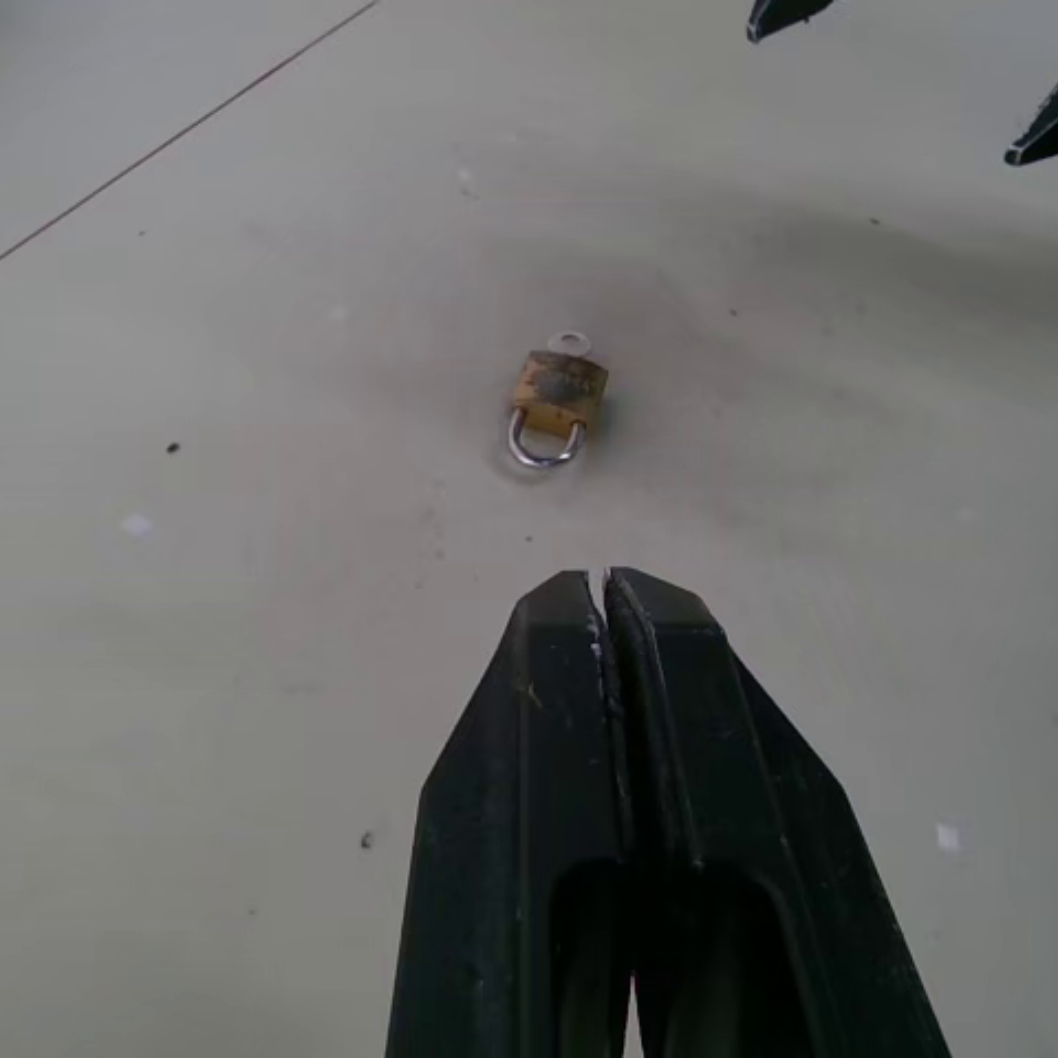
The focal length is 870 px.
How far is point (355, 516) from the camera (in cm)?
21.3
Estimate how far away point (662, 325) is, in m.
0.271
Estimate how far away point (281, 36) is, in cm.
37.4
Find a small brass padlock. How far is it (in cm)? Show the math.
Location: (556, 395)
Endpoints: (517, 388), (597, 415)
Span in pixels = √((597 − 517)² + (415 − 388)²) = 84 px
True span ≈ 2.2 cm
Distance = focal length × true span / span in pixels = 870 × 2.2 / 84 = 22.8 cm
